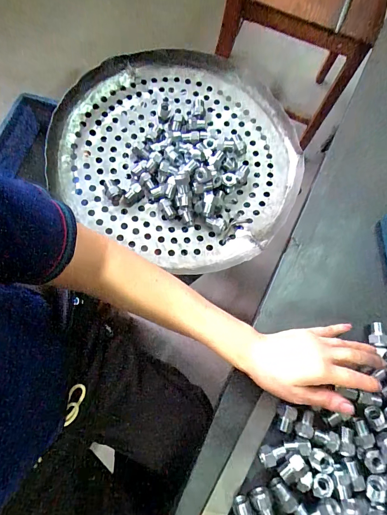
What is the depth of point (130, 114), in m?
0.490
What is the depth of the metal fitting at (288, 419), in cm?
37.5
